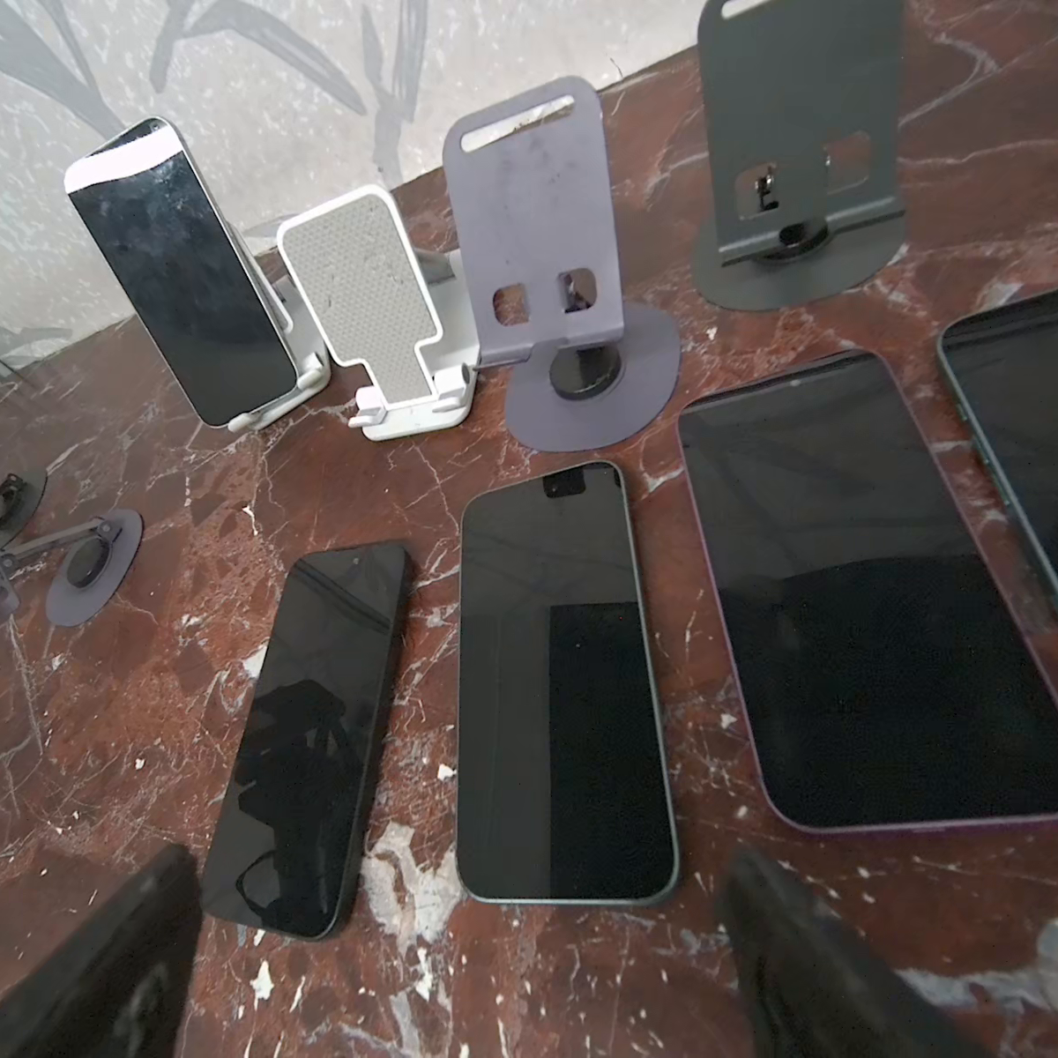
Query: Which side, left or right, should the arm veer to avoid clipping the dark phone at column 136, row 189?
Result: right
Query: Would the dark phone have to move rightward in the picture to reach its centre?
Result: yes
